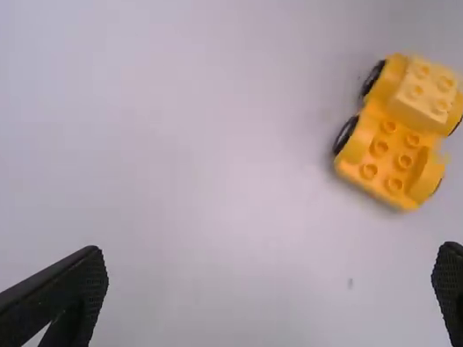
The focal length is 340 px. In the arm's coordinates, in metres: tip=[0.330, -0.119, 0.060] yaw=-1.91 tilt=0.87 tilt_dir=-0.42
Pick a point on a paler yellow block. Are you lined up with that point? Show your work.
Paler yellow block: pixel (429, 91)
Where the gripper would land, going straight down: (254, 275)
Error right in the picture ≈ 0.097 m
Error up in the picture ≈ 0.096 m
Picture right, in the arm's axes = (cos(yaw), sin(yaw)) = (cos(-1.91), sin(-1.91)) = (-0.333, -0.943)
Picture up, in the arm's axes = (-sin(yaw), cos(yaw)) = (0.943, -0.333)
Move = error right × picture right + error up × picture up = 0.097 × (-0.333, -0.943) + 0.096 × (0.943, -0.333) = (0.058, -0.123) m
New position = tip + move = (0.330, -0.119) + (0.058, -0.123) = (0.388, -0.242) m
Distance to move = √(0.058² + (-0.123)²) = 0.136 m
Lined up (within 0.02 m)? 0.136 ≥ 0.02, so no
